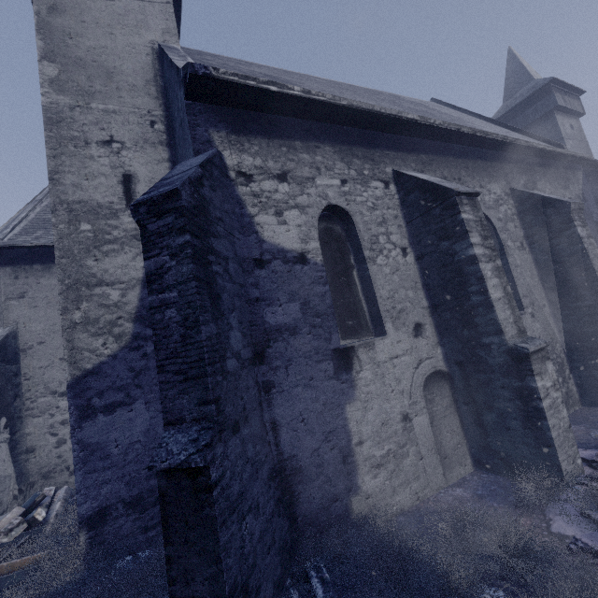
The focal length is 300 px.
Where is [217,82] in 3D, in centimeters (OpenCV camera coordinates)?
(-123, -326, 450)

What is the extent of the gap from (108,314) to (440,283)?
6.52 m

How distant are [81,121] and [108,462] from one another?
6.99 metres

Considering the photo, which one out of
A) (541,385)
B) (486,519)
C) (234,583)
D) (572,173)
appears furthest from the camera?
(572,173)

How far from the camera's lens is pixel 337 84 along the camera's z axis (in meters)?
11.5

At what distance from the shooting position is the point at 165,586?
4.07 m

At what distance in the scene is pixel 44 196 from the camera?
10.5 meters

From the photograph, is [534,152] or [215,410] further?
[534,152]

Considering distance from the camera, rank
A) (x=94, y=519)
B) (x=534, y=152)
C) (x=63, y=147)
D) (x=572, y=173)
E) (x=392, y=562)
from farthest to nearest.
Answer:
(x=572, y=173), (x=534, y=152), (x=63, y=147), (x=94, y=519), (x=392, y=562)

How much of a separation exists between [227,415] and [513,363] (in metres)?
4.56

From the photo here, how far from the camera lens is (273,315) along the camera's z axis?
468cm

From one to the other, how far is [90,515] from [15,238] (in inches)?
327

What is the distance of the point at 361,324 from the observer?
5730 millimetres

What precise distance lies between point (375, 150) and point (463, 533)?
675 centimetres

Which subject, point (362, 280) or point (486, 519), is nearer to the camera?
point (486, 519)

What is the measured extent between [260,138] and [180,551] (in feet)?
19.0

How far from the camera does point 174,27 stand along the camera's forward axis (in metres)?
8.00

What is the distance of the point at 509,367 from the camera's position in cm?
492

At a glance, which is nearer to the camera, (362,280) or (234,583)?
(234,583)

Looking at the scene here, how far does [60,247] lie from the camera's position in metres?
5.77

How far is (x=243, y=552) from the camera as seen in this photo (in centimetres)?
297

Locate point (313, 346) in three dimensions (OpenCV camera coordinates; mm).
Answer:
(235, 765, 4848)

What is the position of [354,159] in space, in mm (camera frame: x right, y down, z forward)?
(1145, -2876, 6156)
